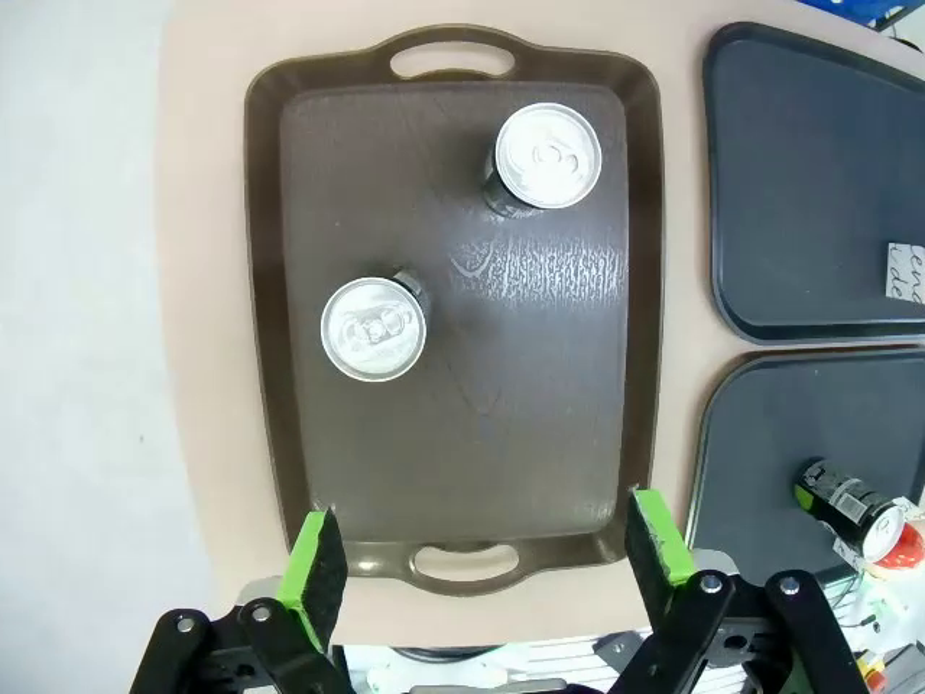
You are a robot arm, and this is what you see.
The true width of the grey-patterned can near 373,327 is 2 inches.
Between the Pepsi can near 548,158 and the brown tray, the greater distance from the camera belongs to the brown tray.
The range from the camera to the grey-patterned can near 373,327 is 10 inches.
